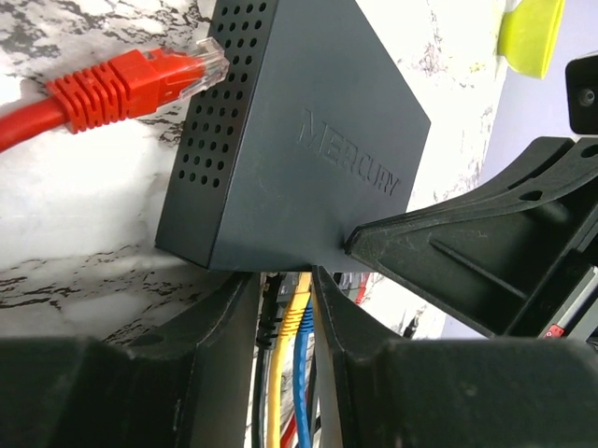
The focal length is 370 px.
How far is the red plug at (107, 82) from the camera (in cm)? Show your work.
Real size ~ 1.3 cm
Opposite edges: (102, 62), (117, 120)
Size in the image = sqrt((117 - 102)**2 + (120 - 62)**2) = 60 px
Depth = focal length * real size / size in the image = 370 * 1.3 / 60 = 8.0 cm
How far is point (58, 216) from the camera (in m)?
0.09
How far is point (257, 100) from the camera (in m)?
0.10
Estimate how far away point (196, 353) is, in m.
0.06
